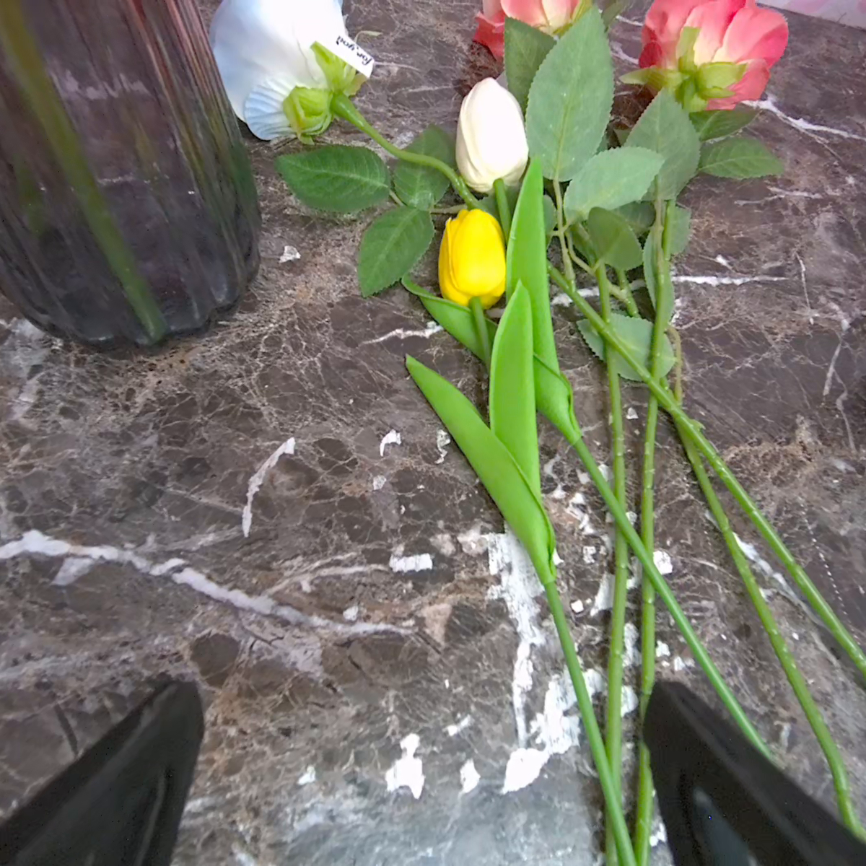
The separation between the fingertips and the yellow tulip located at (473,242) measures 19.4 centimetres.
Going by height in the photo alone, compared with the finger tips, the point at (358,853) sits lower.
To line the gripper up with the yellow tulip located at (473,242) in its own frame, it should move 2.5 centimetres right and 5.9 centimetres up.
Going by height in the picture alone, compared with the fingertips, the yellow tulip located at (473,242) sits higher.
